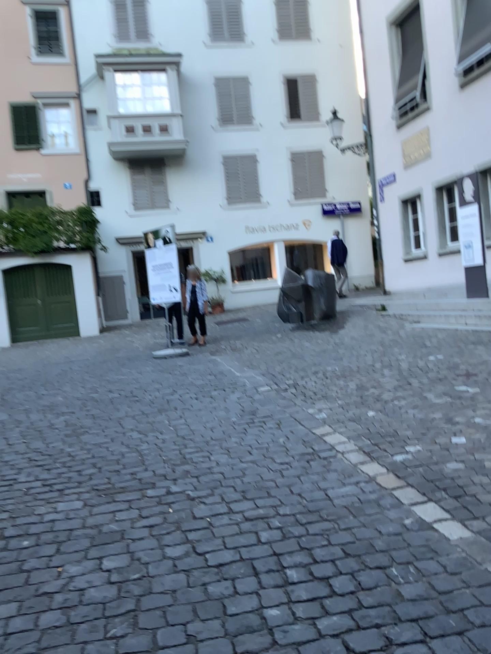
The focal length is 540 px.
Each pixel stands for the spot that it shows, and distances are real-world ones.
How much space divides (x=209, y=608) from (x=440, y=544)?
1.04 meters

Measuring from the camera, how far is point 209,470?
3.51 meters

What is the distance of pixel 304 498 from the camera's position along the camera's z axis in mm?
2963

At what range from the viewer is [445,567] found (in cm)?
221

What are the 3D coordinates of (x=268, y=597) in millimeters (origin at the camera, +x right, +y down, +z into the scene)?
(94, 1085, 2119)

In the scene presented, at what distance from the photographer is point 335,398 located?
4.89 metres

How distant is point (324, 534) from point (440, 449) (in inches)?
48.8

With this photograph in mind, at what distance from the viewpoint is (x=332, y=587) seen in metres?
2.14

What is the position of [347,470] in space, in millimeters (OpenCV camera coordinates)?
(626, 911, 3291)

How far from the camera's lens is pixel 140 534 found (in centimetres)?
270

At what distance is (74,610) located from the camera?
83.8 inches

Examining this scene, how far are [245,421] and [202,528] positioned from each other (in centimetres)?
187

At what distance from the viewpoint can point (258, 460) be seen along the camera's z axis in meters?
3.62

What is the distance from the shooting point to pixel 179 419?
478cm

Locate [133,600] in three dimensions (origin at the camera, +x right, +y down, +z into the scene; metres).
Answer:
(-0.44, 1.12, 2.16)

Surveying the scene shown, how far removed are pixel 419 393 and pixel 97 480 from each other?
9.01 ft

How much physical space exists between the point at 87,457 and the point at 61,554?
4.67 ft
